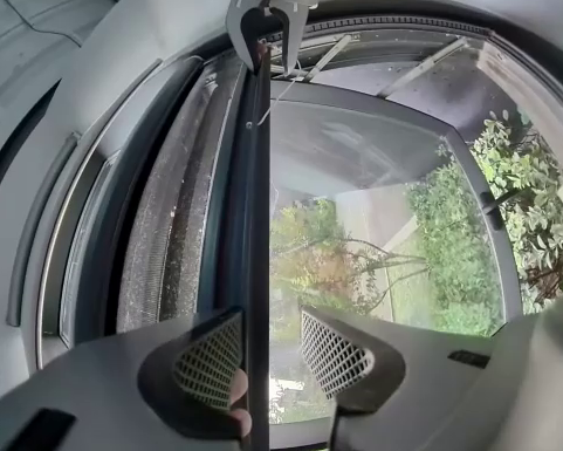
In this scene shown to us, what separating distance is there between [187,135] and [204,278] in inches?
8.81

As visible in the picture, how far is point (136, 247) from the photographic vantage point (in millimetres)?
153

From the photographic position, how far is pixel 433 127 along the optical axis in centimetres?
44.4

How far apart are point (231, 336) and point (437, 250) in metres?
1.182

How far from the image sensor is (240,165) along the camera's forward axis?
5.54 inches

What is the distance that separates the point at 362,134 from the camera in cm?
51.7

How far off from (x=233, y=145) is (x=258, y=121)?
0.120ft

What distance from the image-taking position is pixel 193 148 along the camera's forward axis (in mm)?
240

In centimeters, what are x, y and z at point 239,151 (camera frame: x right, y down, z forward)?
(-3.7, -6.4, 14.5)

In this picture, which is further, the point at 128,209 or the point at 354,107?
the point at 354,107

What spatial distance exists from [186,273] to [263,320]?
0.140m

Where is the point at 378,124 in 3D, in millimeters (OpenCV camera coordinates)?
(302, -308, 464)

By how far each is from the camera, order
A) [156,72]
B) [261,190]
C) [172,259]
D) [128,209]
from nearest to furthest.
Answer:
[261,190] → [128,209] → [172,259] → [156,72]

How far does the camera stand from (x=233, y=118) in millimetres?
159

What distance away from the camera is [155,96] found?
0.227 metres

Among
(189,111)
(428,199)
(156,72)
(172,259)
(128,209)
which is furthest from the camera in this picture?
(428,199)

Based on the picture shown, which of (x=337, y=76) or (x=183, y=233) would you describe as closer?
(x=183, y=233)

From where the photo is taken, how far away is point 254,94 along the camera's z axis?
176 millimetres

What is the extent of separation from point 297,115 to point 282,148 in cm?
15.0

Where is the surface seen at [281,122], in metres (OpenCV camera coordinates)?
(0.001, -0.305, 0.479)

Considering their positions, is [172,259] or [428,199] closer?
[172,259]

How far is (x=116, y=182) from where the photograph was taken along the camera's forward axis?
6.13 inches

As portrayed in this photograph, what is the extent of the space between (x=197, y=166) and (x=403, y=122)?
594 millimetres
